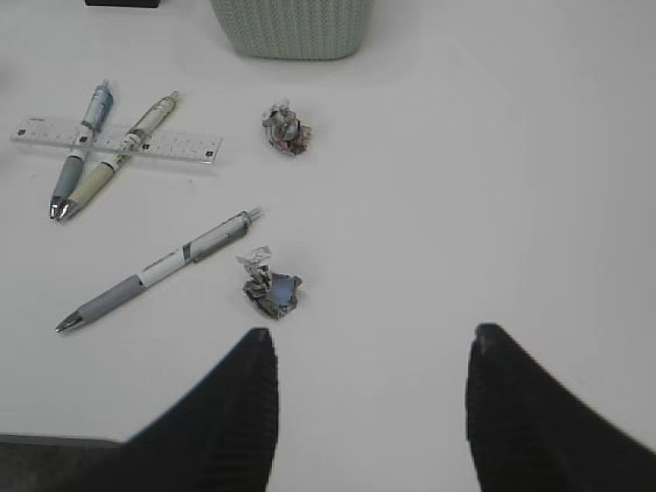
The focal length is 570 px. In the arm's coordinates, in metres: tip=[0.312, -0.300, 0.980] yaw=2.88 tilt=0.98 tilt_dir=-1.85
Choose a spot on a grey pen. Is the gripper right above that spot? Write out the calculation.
Grey pen: at (235, 227)
Where the gripper would land: (352, 486)
Offset right in the image ≈ -0.083 m
Offset up in the image ≈ 0.168 m
Image right, in the arm's axes = (cos(yaw), sin(yaw)) = (cos(2.88), sin(2.88)) = (-0.966, 0.259)
Image up, in the arm's axes = (-sin(yaw), cos(yaw)) = (-0.259, -0.966)
Move = offset right · image right + offset up · image up = -0.083 · (-0.966, 0.259) + 0.168 · (-0.259, -0.966) = (0.037, -0.184) m
New position = tip + move = (0.312, -0.300) + (0.037, -0.184) = (0.349, -0.484) m
Distance to move = √(0.037² + (-0.184)²) = 0.188 m
Lined up (within 0.02 m)? 0.188 ≥ 0.02, so no
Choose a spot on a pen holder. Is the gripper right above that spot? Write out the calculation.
Pen holder: at (292, 12)
Where the gripper would land: (352, 486)
Offset right in the image ≈ -0.051 m
Offset up in the image ≈ 0.357 m
Image right, in the arm's axes = (cos(yaw), sin(yaw)) = (cos(2.88), sin(2.88)) = (-0.966, 0.259)
Image up, in the arm's axes = (-sin(yaw), cos(yaw)) = (-0.259, -0.966)
Move = offset right · image right + offset up · image up = -0.051 · (-0.966, 0.259) + 0.357 · (-0.259, -0.966) = (-0.043, -0.358) m
New position = tip + move = (0.312, -0.300) + (-0.043, -0.358) = (0.269, -0.658) m
Distance to move = √((-0.043)² + (-0.358)²) = 0.361 m
Lined up (within 0.02 m)? 0.361 ≥ 0.02, so no
